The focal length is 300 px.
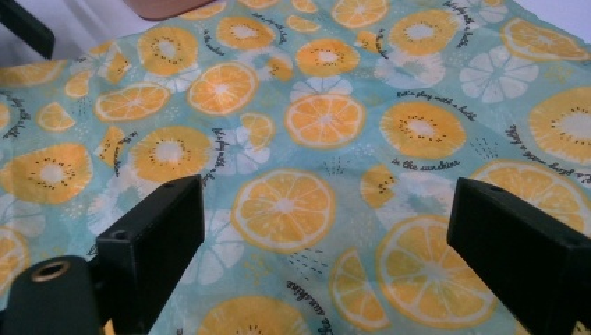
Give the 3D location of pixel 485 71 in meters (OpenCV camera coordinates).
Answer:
(0.129, -0.064, 0.203)

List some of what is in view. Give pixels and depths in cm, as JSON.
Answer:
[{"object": "fabric", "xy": [314, 117], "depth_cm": 19.4}]

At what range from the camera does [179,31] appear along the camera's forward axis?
258mm

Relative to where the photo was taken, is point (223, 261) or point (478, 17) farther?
point (478, 17)

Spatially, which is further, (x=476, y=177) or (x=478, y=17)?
(x=478, y=17)

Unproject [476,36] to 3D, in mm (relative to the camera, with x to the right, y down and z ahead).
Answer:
(139, -100, 231)

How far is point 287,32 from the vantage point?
0.813ft

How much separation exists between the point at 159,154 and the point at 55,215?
0.063 m

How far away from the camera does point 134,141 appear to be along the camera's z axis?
0.194m

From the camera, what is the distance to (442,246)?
5.46 inches

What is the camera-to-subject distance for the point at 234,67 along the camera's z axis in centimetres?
22.8

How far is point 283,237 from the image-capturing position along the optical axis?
149 mm

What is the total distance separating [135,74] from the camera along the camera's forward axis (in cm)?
23.5

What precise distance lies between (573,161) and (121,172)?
0.823 ft

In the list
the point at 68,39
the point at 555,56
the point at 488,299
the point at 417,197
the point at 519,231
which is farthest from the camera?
the point at 68,39

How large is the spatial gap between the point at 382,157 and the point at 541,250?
4.29 inches

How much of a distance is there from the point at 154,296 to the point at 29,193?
6.43 inches

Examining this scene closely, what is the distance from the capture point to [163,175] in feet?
0.575
